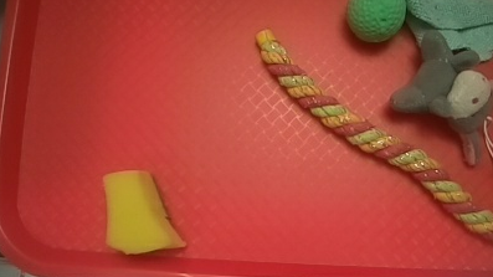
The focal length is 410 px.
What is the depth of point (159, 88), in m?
0.301
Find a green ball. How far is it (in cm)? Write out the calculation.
Location: (376, 10)
Edges: (347, 11), (405, 11)
Size in pixels = 405 - 347 = 58 px
Physical size ≈ 3.8 cm
Depth = focal length × physical size / size in pixels = 410 × 3.8 / 58 = 26.9 cm
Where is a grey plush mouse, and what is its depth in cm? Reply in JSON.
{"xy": [451, 93], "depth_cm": 25.7}
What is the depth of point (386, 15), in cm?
26.2
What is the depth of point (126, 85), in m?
0.303
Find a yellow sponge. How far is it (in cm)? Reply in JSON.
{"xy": [139, 216], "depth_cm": 26.0}
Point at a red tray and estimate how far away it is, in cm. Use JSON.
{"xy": [144, 16], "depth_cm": 30.8}
